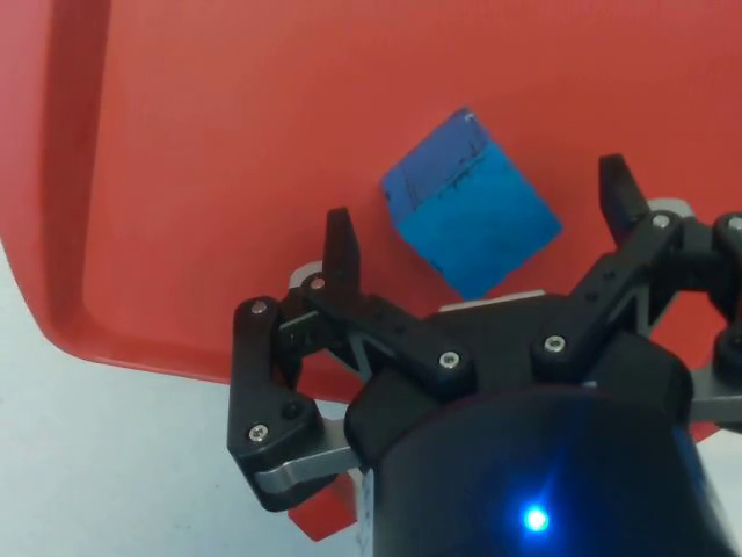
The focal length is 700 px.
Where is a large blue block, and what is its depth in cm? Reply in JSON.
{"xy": [470, 203], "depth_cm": 26.6}
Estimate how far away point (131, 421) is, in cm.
36.9
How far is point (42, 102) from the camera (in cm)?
25.7
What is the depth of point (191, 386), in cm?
36.1
